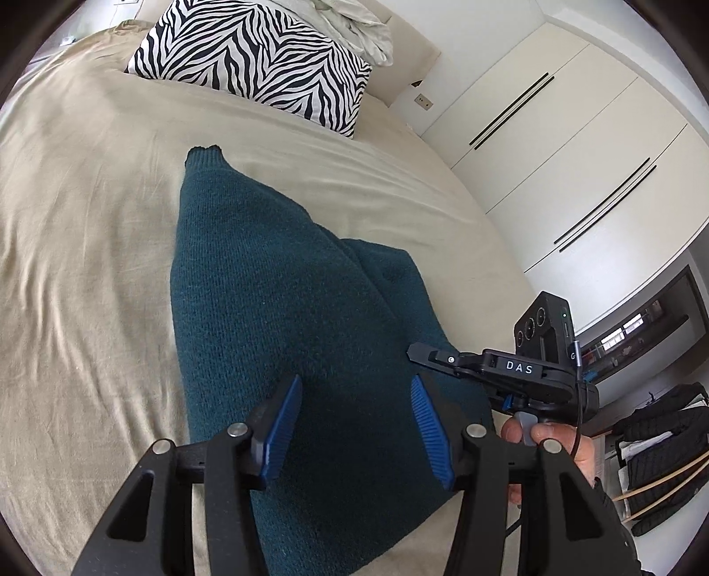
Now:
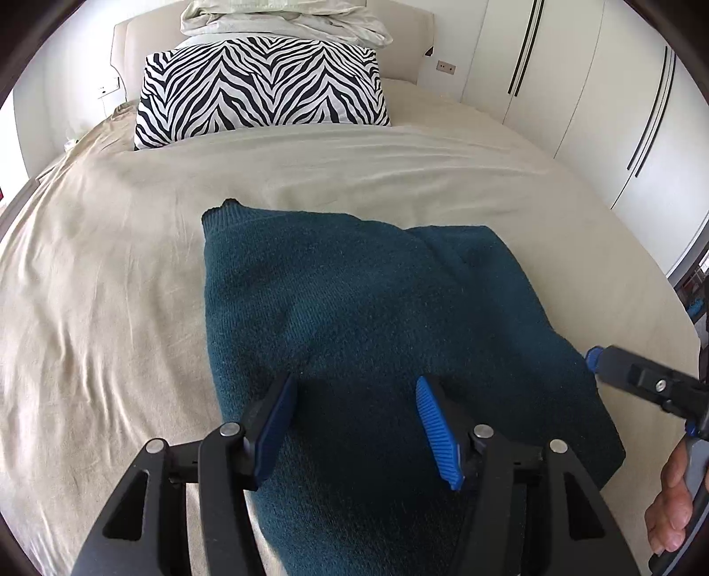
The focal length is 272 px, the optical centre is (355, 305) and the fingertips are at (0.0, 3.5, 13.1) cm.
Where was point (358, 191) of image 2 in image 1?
[309, 188]
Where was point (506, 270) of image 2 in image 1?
[414, 290]
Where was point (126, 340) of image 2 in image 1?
[78, 254]
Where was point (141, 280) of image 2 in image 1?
[105, 201]
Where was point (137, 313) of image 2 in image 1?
[94, 230]
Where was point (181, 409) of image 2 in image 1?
[120, 332]
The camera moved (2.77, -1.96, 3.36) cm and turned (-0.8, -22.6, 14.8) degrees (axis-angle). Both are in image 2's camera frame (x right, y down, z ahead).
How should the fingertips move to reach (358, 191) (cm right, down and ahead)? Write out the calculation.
Match in image 1: (309, 188)
Lens distortion: too large to triangulate
Depth by eye ~ 29.6 cm
Right of the camera ~ 0.4 cm
Down from the camera ~ -13.3 cm
Offset = (right, down, depth) - fingertips = (0.4, -13.3, 29.6) - (0.0, 3.5, 13.1) = (0.4, -16.8, 16.5) cm
Between the fingers? no
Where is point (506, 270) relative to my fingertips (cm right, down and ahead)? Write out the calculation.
Match in image 1: (414, 290)
Lens distortion: too large to triangulate
Depth by eye ~ 19.9 cm
Right of the camera ~ 12.5 cm
Down from the camera ~ -2.9 cm
Offset = (right, down, depth) - fingertips = (12.5, -2.9, 19.9) - (0.0, 3.5, 13.1) = (12.5, -6.4, 6.8) cm
Between the fingers? no
